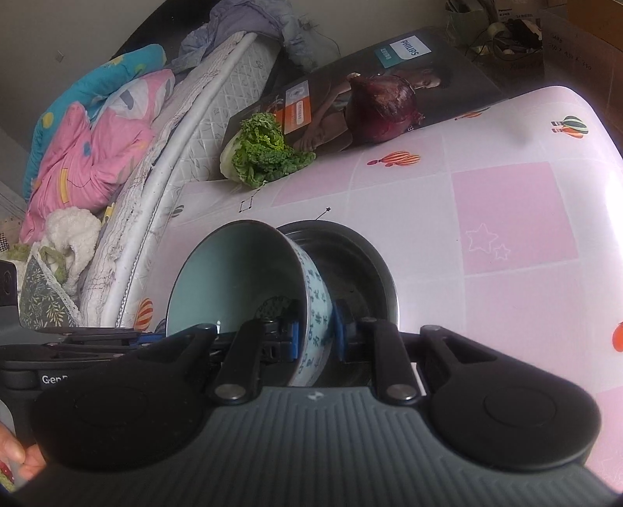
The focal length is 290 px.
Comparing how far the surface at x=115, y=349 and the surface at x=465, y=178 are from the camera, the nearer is the surface at x=115, y=349.
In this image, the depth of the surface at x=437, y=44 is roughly 0.436m.
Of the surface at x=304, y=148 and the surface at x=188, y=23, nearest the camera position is the surface at x=304, y=148.
